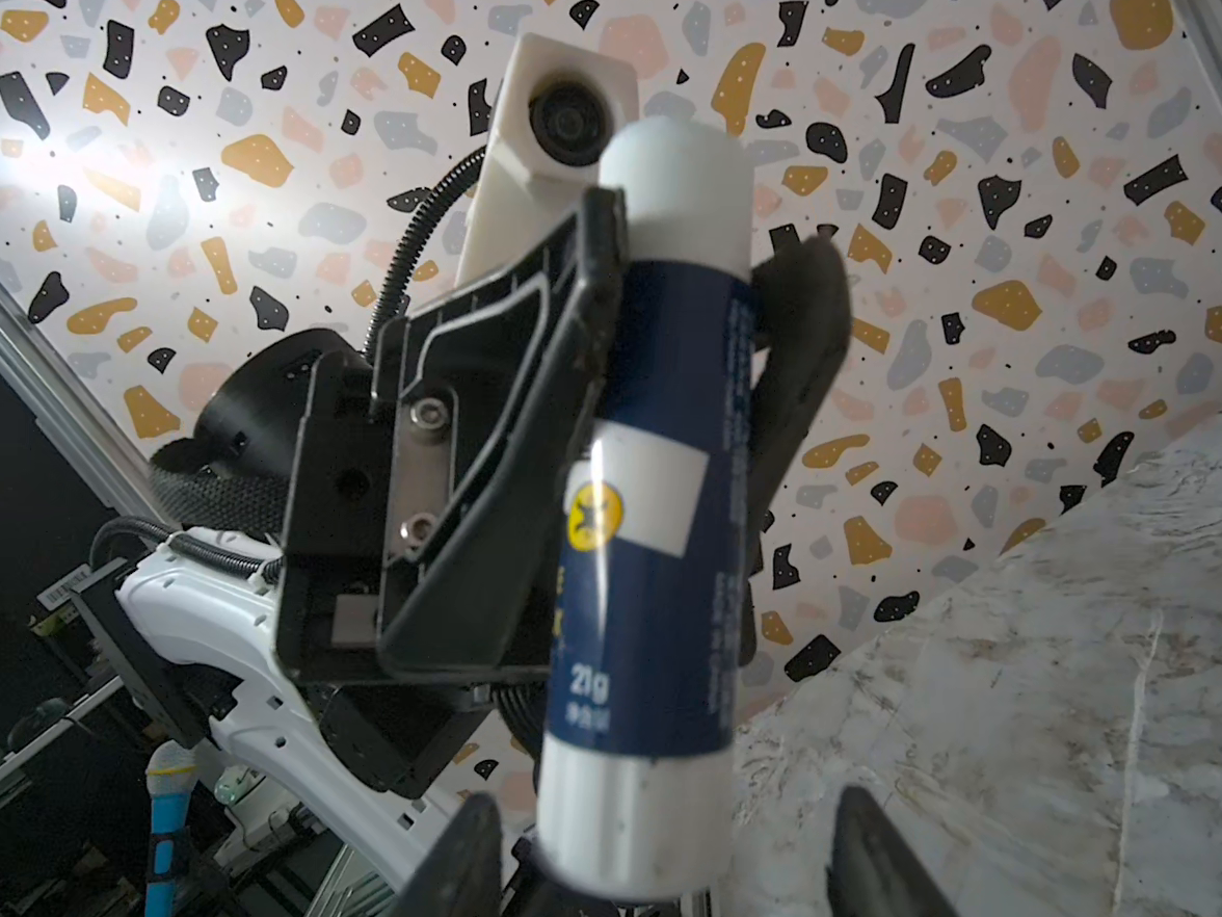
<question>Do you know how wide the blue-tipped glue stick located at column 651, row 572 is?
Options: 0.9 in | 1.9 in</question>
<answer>0.9 in</answer>
